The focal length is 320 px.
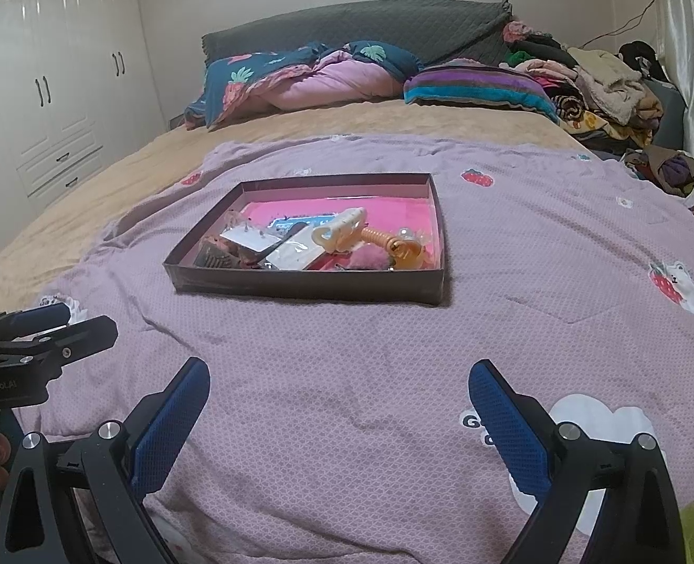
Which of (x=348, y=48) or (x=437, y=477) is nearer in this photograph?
(x=437, y=477)

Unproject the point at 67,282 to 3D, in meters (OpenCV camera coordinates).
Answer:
(-0.451, 0.005, 0.375)

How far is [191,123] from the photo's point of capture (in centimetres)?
141.3

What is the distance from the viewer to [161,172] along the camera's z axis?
825 millimetres

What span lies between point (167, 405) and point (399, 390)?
0.578 ft

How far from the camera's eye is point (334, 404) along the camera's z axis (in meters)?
0.221

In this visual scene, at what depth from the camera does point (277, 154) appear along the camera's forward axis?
673mm

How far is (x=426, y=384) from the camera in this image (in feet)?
0.739

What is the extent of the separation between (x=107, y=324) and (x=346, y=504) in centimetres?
17.5

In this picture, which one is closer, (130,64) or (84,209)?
(84,209)

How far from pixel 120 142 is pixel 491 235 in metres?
2.774

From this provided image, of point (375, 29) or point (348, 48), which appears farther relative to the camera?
point (375, 29)

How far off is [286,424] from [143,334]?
7.63 inches

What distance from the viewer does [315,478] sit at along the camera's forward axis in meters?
0.178

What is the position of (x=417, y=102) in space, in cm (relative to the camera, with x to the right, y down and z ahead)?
(27.9, -69.5, 109.3)

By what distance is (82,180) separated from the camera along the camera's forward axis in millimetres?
1673

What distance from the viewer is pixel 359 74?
3.815ft
